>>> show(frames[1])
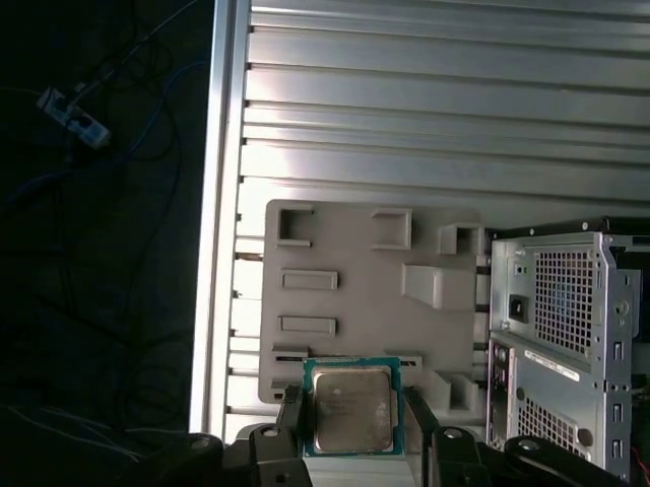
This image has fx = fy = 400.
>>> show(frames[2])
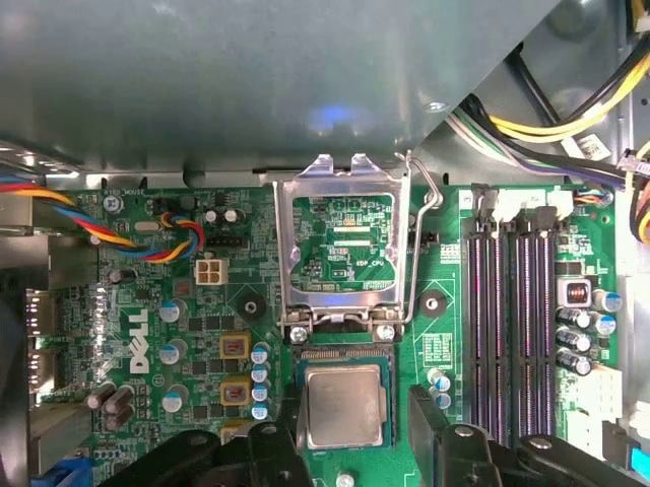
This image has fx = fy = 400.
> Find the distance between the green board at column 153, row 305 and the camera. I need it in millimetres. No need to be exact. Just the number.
164
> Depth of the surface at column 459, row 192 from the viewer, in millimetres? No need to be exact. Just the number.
167
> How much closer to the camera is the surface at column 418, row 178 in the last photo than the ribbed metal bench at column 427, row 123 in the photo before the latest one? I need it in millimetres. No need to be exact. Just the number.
248
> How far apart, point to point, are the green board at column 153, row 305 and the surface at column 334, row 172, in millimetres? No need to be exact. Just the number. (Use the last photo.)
92
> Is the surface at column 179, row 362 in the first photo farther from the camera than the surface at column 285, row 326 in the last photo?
yes
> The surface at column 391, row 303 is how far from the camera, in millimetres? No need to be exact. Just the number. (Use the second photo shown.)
161
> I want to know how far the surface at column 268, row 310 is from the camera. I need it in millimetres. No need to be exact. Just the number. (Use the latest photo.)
166
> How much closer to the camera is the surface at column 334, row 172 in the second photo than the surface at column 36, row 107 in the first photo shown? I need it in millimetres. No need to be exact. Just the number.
1087
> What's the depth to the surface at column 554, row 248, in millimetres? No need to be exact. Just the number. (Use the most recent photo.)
163
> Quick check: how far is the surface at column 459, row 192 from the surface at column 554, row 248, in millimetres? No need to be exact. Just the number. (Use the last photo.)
45
